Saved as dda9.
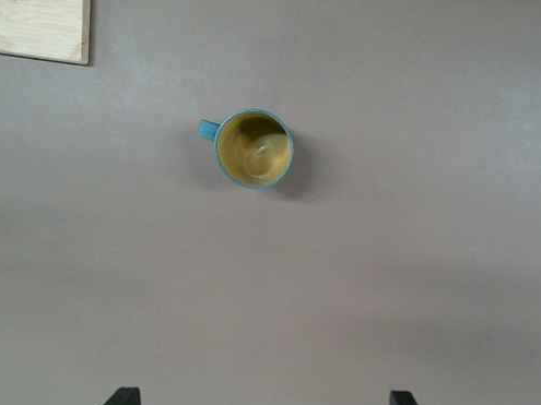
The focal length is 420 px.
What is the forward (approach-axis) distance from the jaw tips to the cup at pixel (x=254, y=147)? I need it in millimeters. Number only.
390

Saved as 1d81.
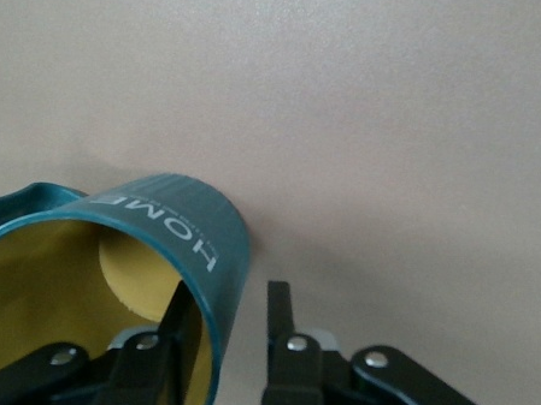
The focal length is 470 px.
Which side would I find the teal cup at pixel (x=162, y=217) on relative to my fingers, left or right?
left

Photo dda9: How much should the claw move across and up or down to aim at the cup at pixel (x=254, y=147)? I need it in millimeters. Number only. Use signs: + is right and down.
(-39, -140)

